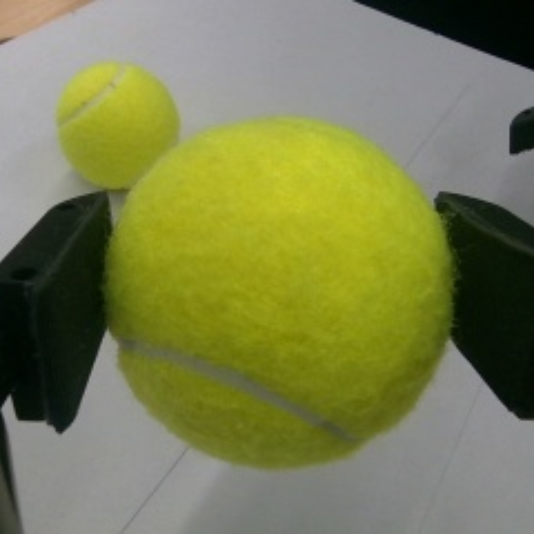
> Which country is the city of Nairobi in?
Nairobi is in Kenya.
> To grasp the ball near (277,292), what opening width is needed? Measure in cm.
The ball near (277,292) is approximately 6.7 cm in width.
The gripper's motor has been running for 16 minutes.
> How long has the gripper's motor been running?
16 minutes.
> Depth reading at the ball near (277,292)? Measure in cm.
Relative to the camera, the ball near (277,292) sits at a depth of 8.0 cm.
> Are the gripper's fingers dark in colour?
Yes, the gripper's fingers are black.
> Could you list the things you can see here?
I can see two yellow tennis balls, a pair of black gripper fingers, and a pale surface with thin lines on it.
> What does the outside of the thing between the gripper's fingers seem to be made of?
It seems to be covered in fuzzy felt.
